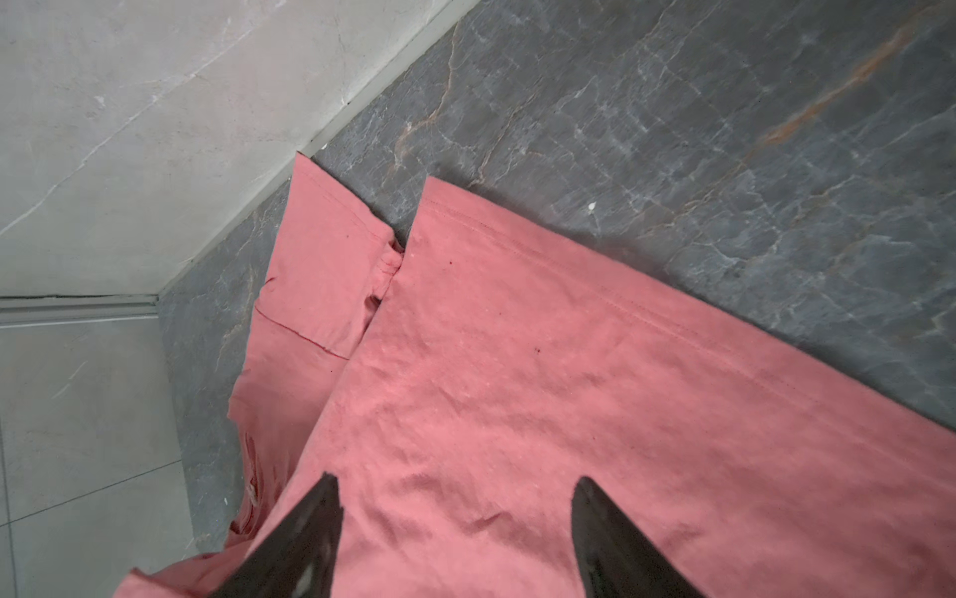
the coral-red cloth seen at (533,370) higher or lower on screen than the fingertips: Higher.
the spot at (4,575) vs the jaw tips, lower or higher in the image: Lower.
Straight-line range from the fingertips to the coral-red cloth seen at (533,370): 5.4 inches.
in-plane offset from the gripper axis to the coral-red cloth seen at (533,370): Right by 2.1 inches; down by 2.1 inches.
